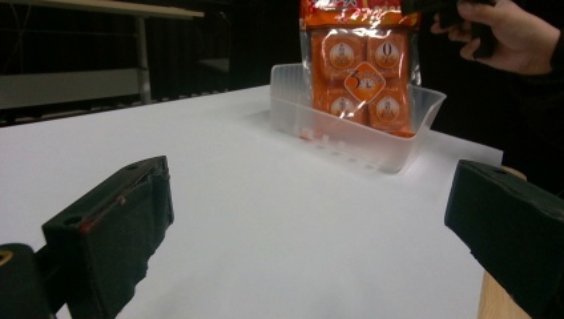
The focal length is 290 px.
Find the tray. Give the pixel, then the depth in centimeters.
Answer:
(353, 136), 37.8 centimeters

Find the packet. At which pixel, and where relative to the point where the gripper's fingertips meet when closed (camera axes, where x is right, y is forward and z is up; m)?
(359,65), offset (0.105, 0.307, 0.143)

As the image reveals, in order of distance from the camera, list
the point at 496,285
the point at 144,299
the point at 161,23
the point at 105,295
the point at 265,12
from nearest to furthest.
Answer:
1. the point at 105,295
2. the point at 144,299
3. the point at 496,285
4. the point at 265,12
5. the point at 161,23

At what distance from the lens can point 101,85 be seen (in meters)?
1.59

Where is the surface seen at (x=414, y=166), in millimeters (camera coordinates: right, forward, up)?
(186, 399, -11)

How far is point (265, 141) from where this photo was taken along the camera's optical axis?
1.354 ft

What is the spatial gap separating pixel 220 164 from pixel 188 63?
2.39 metres

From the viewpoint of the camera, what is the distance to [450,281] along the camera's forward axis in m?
0.22

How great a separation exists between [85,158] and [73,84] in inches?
59.43

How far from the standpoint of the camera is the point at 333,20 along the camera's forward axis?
16.44 inches

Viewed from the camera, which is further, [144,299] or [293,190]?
[293,190]

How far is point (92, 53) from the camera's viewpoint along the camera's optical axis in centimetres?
169.1

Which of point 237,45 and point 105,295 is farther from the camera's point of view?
point 237,45

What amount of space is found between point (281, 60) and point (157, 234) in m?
1.50

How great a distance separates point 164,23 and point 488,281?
2.47 m

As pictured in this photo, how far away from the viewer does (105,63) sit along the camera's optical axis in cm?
176.5

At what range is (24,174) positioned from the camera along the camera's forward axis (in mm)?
269

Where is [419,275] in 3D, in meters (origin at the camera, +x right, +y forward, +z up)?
(0.107, 0.221, -0.090)

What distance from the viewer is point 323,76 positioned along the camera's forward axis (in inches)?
17.13
